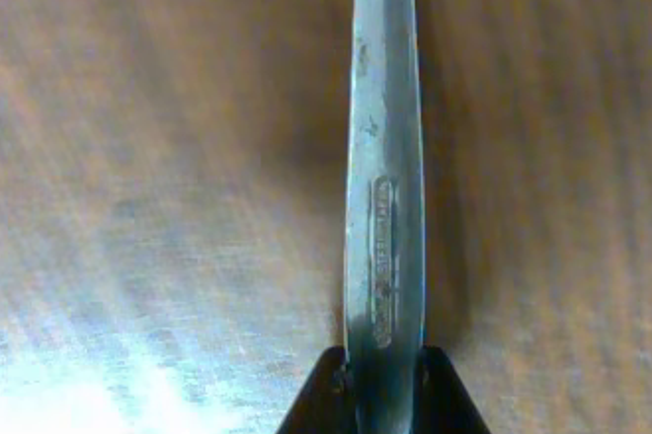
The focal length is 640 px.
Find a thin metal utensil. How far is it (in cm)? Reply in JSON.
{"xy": [384, 263], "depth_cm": 9.0}
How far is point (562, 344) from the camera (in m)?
0.10
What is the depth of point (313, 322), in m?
0.10
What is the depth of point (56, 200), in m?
0.09
